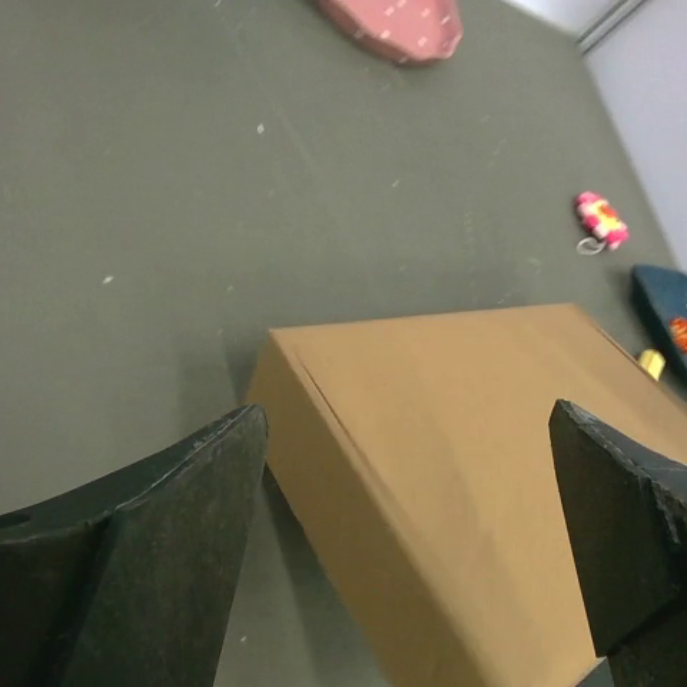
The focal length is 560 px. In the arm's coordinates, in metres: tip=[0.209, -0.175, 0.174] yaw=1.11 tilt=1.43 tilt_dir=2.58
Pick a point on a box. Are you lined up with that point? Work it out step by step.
Box: at (410, 450)
Spot straight below the gripper: (201, 523)
Gap right in the image ≈ 0.055 m
Gap up in the image ≈ 0.023 m
Image right, in the arm's axes = (cos(yaw), sin(yaw)) = (cos(1.11), sin(1.11)) = (0.445, 0.896)
Image up, in the arm's axes = (-sin(yaw), cos(yaw)) = (-0.896, 0.445)
Move = gap right · image right + gap up · image up = 0.055 · (0.445, 0.896) + 0.023 · (-0.896, 0.445) = (0.004, 0.060) m
Goal = tip + move = (0.209, -0.175) + (0.004, 0.060) = (0.213, -0.115) m
Distance to move = √(0.004² + 0.060²) = 0.060 m
Lined up (within 0.02 m)? 0.060 ≥ 0.02, so no
